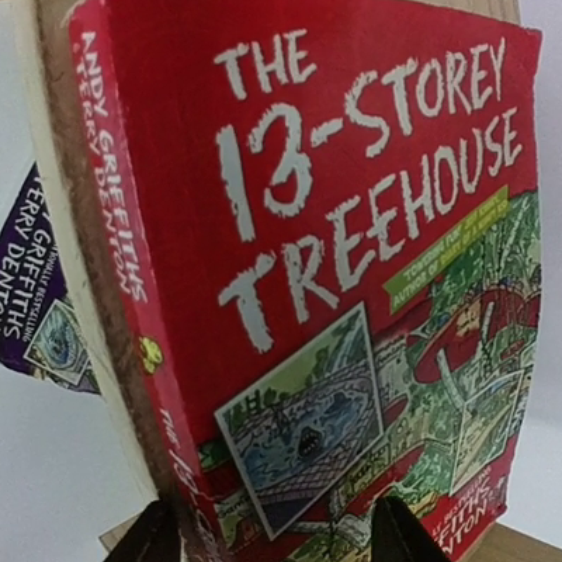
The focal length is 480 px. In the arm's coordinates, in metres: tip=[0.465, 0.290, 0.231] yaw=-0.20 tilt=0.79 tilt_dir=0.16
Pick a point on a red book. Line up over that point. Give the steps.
Red book: at (315, 263)
Spot straight below the gripper: (275, 524)
Error right in the image: about 0.007 m
Error up in the image: about 0.056 m
Image right, in the arm's axes = (cos(yaw), sin(yaw)) = (cos(-0.20), sin(-0.20)) = (0.980, -0.199)
Image up, in the arm's axes = (-sin(yaw), cos(yaw)) = (0.199, 0.980)
Move = error right * image right + error up * image up = 0.007 * (0.980, -0.199) + 0.056 * (0.199, 0.980) = (0.018, 0.053) m
New position = tip + move = (0.465, 0.290) + (0.018, 0.053) = (0.483, 0.343) m
Length of the move = sqrt(0.018^2 + 0.053^2) = 0.056 m
Lined up before the move (within 0.02 m)? 0.056 >= 0.02, so no
